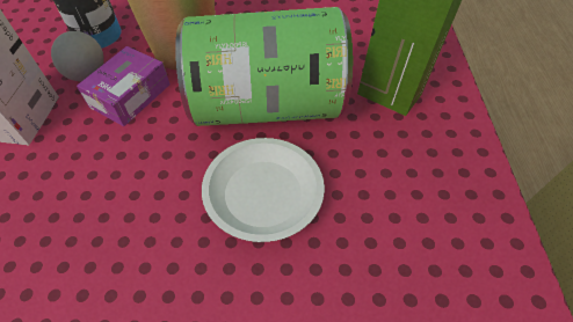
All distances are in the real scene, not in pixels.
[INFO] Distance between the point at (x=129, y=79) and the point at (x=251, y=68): 11 cm
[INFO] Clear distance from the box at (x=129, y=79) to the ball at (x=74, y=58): 1 cm
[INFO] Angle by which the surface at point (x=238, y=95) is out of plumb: 16°
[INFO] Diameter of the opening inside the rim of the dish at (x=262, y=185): 7 cm
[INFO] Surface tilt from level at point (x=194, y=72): 48°
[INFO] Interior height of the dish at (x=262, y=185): 1 cm
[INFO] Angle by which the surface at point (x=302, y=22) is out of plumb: 87°
